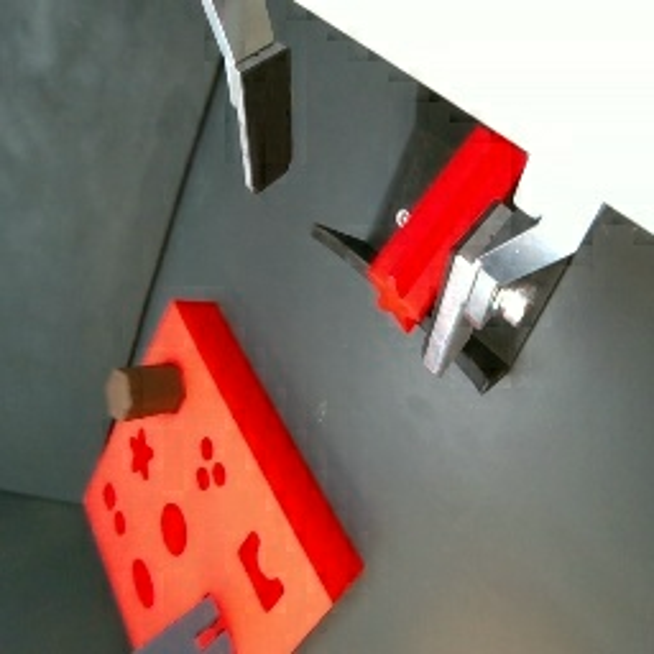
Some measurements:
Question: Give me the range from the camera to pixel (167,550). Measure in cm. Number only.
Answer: 36

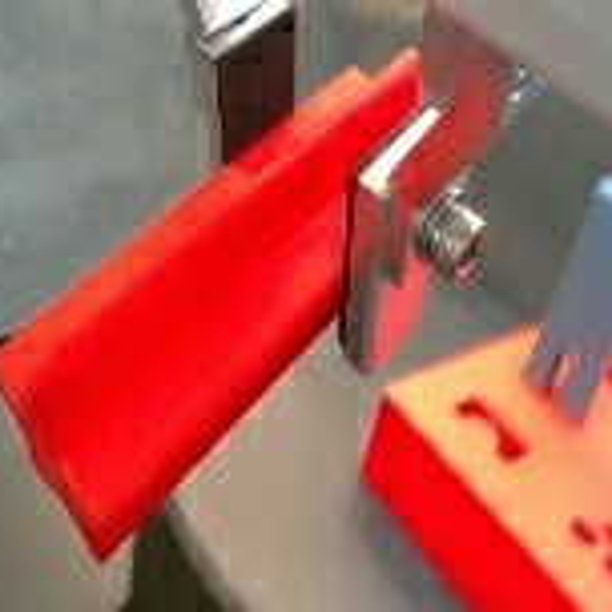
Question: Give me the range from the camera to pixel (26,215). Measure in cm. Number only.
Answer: 40

